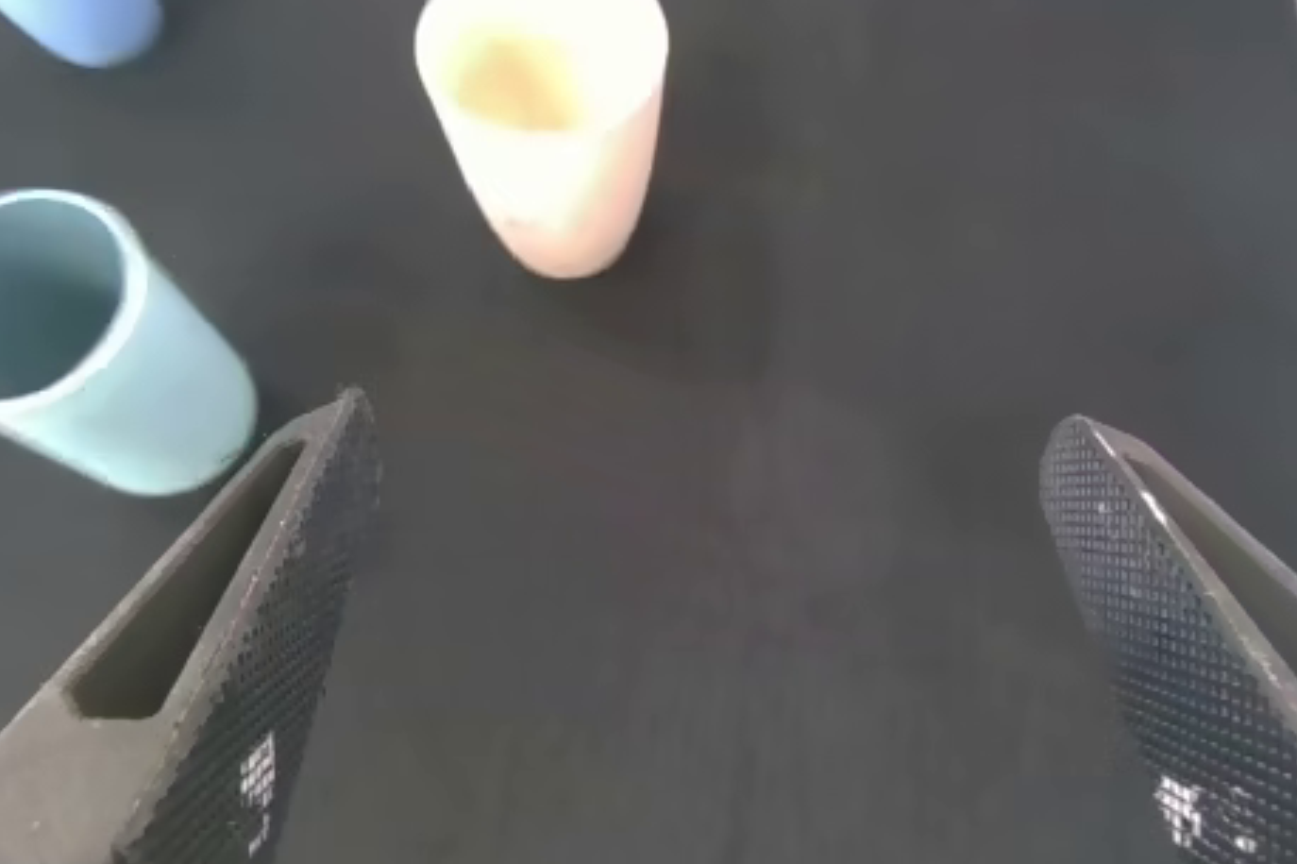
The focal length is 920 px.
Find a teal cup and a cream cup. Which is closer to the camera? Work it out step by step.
Teal cup: pixel (58, 341), depth ≈ 32.2 cm
Cream cup: pixel (547, 140), depth ≈ 27.8 cm
Compare the depths: 27.8 < 32.2
Closer: cream cup
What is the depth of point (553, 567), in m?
0.338
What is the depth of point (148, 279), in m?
0.270
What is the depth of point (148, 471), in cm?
31.8
